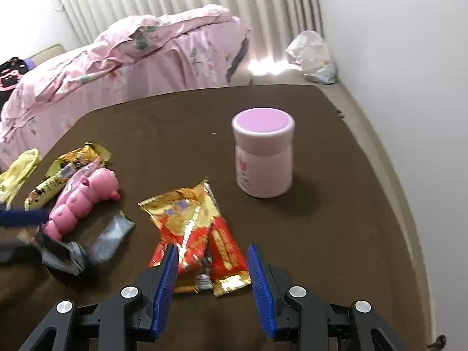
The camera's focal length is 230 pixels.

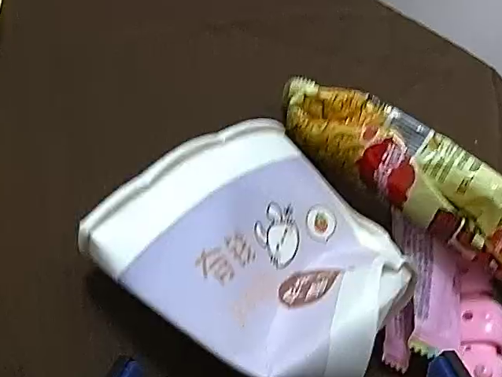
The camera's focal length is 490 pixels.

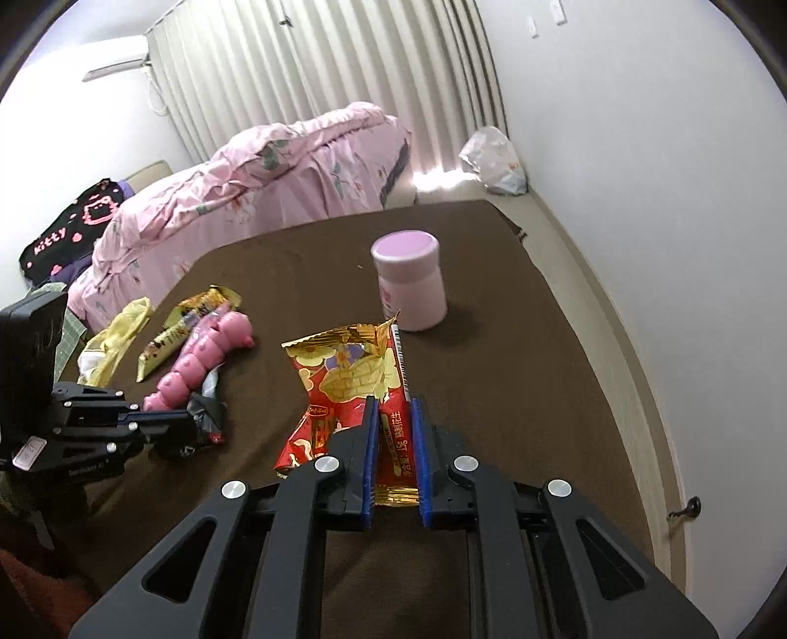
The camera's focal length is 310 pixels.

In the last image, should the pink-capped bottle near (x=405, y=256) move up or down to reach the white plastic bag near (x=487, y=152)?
Up.
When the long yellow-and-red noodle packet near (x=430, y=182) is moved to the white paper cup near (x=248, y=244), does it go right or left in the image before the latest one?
Left.
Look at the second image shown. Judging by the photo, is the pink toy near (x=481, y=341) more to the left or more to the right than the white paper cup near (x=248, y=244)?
Right.
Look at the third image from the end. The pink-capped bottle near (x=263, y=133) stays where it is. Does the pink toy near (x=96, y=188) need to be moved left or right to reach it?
Right.
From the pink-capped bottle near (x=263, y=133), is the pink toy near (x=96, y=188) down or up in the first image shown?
Down.
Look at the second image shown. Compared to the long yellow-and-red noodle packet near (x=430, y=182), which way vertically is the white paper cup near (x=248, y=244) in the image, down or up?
Down.
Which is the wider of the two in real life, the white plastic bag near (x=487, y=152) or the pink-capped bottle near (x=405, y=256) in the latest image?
The white plastic bag.
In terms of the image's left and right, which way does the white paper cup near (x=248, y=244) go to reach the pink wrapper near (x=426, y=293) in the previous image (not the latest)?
Right.
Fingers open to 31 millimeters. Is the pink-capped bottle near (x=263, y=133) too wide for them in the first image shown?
Yes.
